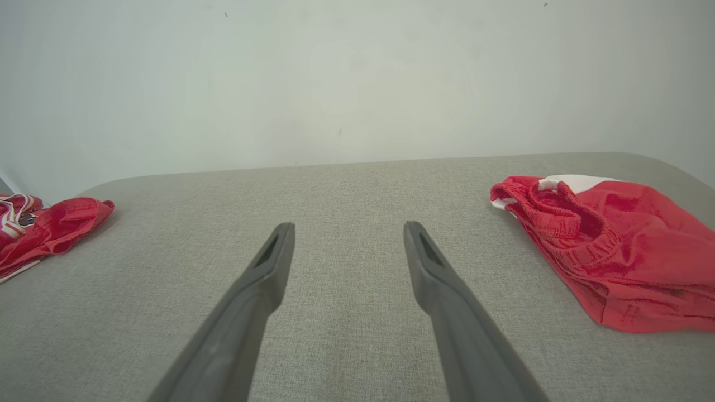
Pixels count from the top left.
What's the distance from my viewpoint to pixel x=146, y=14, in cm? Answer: About 50.8 cm.
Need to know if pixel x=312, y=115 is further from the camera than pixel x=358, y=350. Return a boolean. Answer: True
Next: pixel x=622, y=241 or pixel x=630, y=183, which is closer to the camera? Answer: I'd say pixel x=622, y=241.
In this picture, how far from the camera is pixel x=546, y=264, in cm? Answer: 22.9 cm or so.
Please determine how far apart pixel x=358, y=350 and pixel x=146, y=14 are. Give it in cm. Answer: roughly 69.5 cm
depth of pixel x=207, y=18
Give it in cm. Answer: It's about 50.2 cm away.
